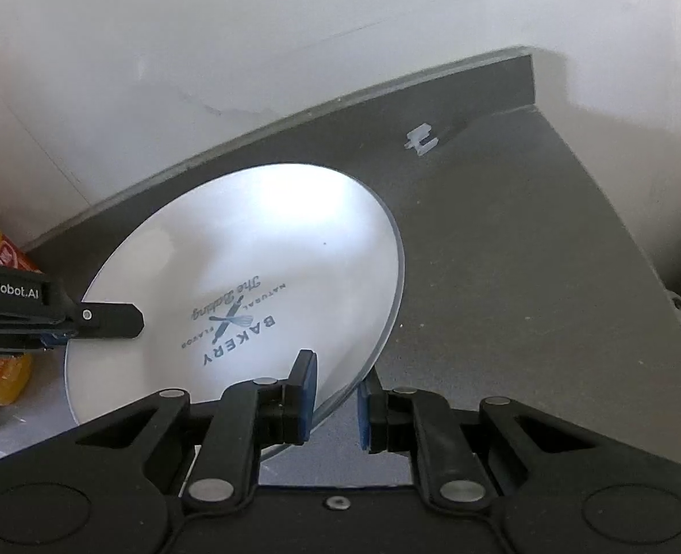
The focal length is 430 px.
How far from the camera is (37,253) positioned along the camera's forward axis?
1.280ft

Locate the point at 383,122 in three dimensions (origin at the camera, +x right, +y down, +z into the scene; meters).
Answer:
(0.034, -0.119, 0.317)

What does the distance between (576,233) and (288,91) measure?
0.231m

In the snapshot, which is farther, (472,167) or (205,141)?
(205,141)

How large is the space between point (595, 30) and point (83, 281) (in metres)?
0.534

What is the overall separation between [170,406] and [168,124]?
29.9 cm

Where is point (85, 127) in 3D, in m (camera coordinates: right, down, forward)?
(-0.220, -0.127, 0.306)

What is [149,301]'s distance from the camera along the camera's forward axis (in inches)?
8.01

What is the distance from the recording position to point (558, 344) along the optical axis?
19.4 cm

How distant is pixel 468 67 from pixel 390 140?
0.086 metres

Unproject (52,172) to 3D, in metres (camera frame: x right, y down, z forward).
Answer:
(-0.276, -0.098, 0.334)

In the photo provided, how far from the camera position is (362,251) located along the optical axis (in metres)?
0.176

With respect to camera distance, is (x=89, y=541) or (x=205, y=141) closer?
(x=89, y=541)

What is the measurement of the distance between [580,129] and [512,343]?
264 mm

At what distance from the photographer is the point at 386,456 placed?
0.192 m

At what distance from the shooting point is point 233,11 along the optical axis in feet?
0.830

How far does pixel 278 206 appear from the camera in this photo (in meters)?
0.206

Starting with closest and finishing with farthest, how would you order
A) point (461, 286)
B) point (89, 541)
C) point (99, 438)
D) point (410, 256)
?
1. point (89, 541)
2. point (99, 438)
3. point (461, 286)
4. point (410, 256)

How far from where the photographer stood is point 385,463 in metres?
0.190

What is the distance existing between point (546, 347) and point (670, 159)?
0.370 meters

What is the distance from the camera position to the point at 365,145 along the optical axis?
330 mm

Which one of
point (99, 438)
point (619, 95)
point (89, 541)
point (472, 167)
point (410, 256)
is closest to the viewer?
point (89, 541)

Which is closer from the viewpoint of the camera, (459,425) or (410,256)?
(459,425)
